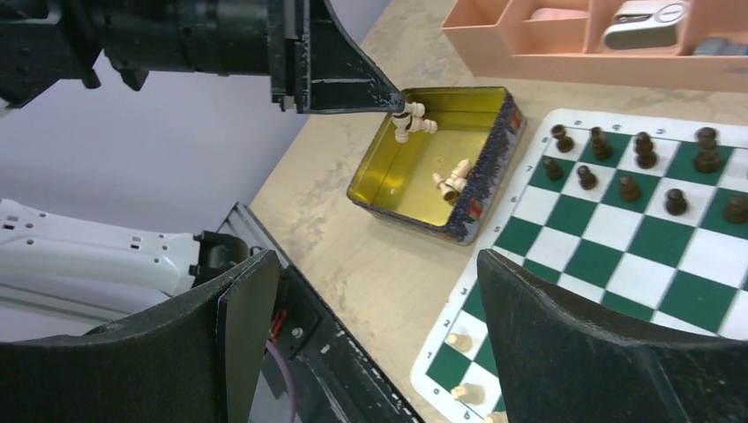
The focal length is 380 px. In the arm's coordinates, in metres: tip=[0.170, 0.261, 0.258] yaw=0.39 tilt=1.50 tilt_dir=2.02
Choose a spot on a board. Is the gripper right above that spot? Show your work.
Board: at (655, 263)
Spot straight below the gripper: (563, 365)
Gap right in the image ≈ 0.088 m
Gap up in the image ≈ 0.065 m
Image right, in the arm's axes = (cos(yaw), sin(yaw)) = (cos(0.39), sin(0.39)) = (0.925, 0.380)
Image up, in the arm's axes = (-sin(yaw), cos(yaw)) = (-0.380, 0.925)
Move = gap right · image right + gap up · image up = 0.088 · (0.925, 0.380) + 0.065 · (-0.380, 0.925) = (0.057, 0.094) m
Target = tip + move = (0.170, 0.261) + (0.057, 0.094) = (0.227, 0.355) m
Distance to move = √(0.057² + 0.094²) = 0.110 m
Lined up (within 0.02 m)? 0.110 ≥ 0.02, so no
